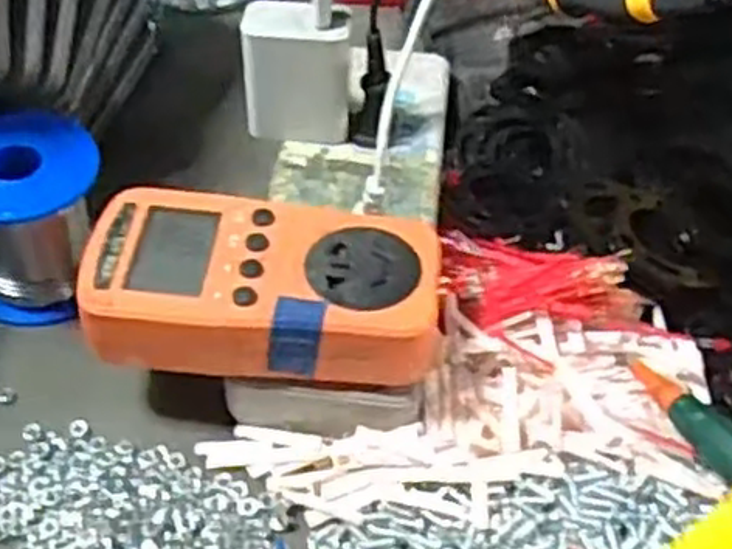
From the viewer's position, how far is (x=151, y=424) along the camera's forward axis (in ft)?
1.30

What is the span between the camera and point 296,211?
39.1cm

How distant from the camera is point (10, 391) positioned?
40.5cm

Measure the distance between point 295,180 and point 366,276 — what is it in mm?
108

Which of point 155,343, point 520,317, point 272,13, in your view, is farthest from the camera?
point 272,13

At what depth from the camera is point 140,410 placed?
40.1cm

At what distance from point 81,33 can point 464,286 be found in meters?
0.22

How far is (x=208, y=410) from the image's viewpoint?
0.40 meters

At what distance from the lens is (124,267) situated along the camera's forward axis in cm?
36.7

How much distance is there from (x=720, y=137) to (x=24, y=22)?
34.4 cm

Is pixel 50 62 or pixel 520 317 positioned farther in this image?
pixel 50 62

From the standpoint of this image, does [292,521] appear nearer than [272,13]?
Yes

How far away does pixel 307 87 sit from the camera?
0.47 metres

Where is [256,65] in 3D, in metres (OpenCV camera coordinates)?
(-0.050, -0.096, 0.463)

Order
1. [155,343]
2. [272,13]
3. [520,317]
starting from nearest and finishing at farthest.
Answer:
[155,343]
[520,317]
[272,13]

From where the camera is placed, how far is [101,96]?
52.1 centimetres

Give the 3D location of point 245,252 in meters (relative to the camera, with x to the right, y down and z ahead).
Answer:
(-0.045, -0.008, 0.373)

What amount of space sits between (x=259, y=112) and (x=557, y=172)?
148mm

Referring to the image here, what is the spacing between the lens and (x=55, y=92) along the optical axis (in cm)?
47.0

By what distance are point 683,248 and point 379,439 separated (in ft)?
0.57

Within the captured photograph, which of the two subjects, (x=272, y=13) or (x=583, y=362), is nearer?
(x=583, y=362)

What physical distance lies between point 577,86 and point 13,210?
30.8cm

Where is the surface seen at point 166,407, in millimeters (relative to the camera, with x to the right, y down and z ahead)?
(-80, 54, 402)
